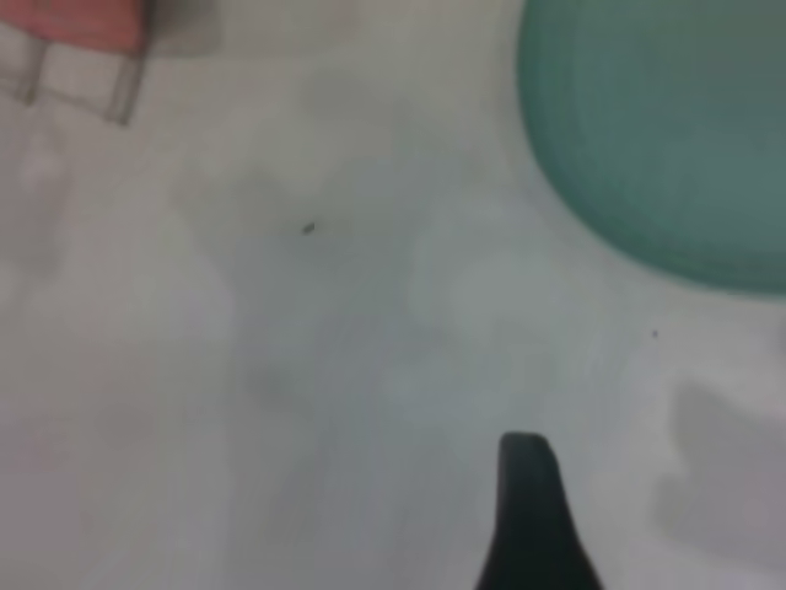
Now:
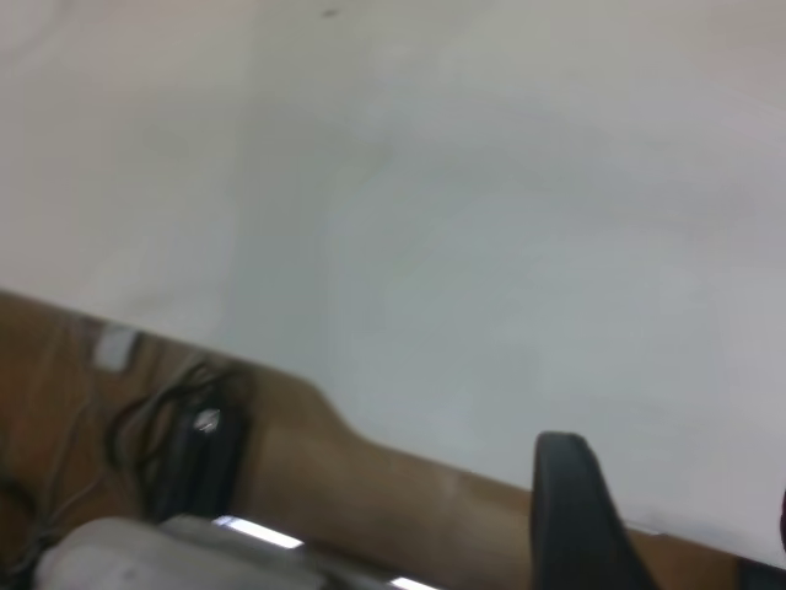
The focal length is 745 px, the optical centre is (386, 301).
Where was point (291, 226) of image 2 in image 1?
[280, 523]
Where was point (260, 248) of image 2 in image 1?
[246, 551]
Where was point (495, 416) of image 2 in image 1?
out of view
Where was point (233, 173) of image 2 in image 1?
[211, 440]
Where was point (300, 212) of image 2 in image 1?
[289, 503]
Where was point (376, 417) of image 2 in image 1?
out of view
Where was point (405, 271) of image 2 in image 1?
out of view
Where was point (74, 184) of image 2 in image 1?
[48, 441]
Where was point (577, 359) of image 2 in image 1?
out of view
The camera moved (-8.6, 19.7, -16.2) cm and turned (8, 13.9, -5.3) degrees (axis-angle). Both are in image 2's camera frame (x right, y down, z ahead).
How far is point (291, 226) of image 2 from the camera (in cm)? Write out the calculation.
Match in image 1: (280, 523)
Lens distortion: small
With the camera's turn undone = (280, 523) rotated by (-8, -13.9, 5.3) degrees = (44, 642)
Parallax in y = 642 - 226 = 416 px
Pixels from centre = 642 - 301 = 341 px
Depth = (focal length * move down - pixels from centre * move ahead) / parallax = (745 * 19.7 - 341 * (-16.2)) / 416 = (14676.5 - (-5524.2)) / 416 = 20200.7 / 416 = 48.6 cm
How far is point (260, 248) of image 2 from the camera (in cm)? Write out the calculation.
Match in image 1: (246, 551)
Lens distortion: small
With the camera's turn undone = (246, 551) rotated by (-8, -13.9, 5.3) degrees = (-2, 676)
Parallax in y = 676 - 248 = 428 px
Pixels from centre = 676 - 301 = 375 px
Depth = (focal length * move down - pixels from centre * move ahead) / parallax = (745 * 19.7 - 375 * (-16.2)) / 428 = (14676.5 - (-6075)) / 428 = 20751.5 / 428 = 48.5 cm
